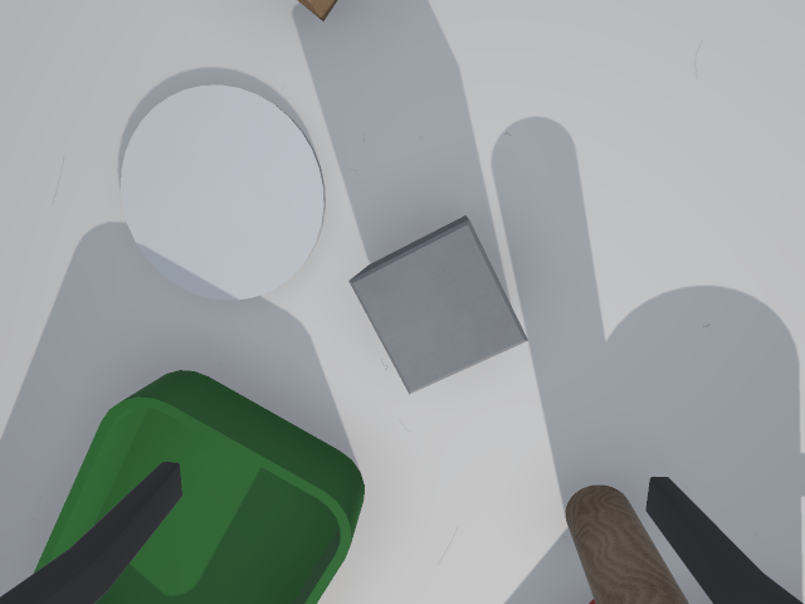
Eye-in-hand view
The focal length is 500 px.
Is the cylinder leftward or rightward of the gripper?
right

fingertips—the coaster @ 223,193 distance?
about 187 millimetres

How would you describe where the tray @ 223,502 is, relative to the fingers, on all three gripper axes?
109 millimetres to the left, 107 millimetres down and 147 millimetres forward

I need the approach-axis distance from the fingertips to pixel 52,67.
about 158 millimetres

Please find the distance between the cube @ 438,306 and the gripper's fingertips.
about 94 millimetres

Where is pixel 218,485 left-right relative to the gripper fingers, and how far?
111 millimetres to the left

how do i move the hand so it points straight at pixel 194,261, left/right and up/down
113 millimetres to the left and 31 millimetres up

